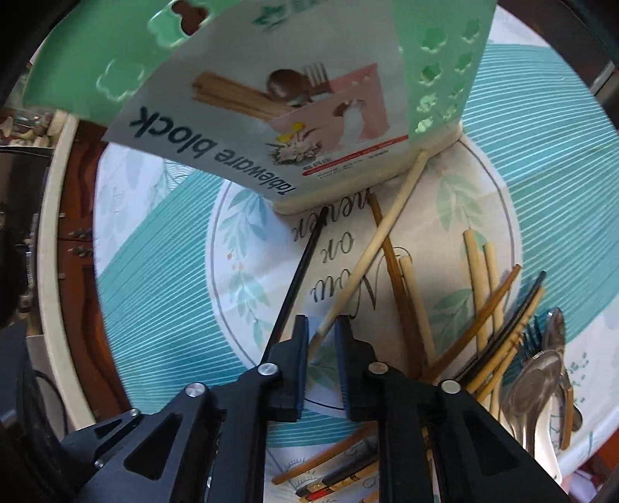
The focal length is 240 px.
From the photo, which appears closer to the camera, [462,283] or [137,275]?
[462,283]

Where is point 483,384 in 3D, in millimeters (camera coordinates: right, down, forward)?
(87, 60, 93)

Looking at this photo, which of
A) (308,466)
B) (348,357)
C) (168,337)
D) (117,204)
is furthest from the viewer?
(117,204)

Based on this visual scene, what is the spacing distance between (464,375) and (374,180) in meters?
0.110

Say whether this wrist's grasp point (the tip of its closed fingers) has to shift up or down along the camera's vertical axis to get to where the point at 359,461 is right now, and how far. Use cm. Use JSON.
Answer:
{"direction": "down", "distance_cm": 8.3}

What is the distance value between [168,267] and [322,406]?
0.151 metres

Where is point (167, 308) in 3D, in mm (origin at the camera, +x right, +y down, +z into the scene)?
(-120, 32, 165)

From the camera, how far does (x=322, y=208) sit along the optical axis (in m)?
0.126

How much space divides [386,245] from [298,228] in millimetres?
48

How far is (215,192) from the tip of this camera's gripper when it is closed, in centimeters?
11.7

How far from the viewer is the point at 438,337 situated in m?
0.106

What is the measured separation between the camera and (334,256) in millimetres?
124

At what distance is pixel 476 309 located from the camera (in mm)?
101

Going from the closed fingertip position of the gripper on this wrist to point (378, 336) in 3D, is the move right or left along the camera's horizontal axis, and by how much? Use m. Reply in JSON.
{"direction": "right", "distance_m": 0.030}

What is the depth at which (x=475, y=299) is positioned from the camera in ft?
0.330

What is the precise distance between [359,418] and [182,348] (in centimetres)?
14.9

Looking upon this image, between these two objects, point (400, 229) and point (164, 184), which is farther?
point (164, 184)

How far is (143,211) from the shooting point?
7.29 inches

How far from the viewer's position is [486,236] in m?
0.099

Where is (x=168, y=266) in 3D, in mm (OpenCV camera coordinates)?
(-119, -2, 166)

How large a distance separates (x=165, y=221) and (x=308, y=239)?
0.131 metres

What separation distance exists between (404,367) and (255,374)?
0.246ft

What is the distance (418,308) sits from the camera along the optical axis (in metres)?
0.109

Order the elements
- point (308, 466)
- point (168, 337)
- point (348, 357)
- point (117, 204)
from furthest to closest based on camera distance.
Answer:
1. point (117, 204)
2. point (168, 337)
3. point (308, 466)
4. point (348, 357)

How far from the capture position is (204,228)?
15.3 centimetres

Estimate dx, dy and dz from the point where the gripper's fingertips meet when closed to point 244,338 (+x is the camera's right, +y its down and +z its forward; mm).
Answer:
(-46, 6, 10)

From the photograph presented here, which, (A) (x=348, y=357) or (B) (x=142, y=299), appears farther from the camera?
(B) (x=142, y=299)
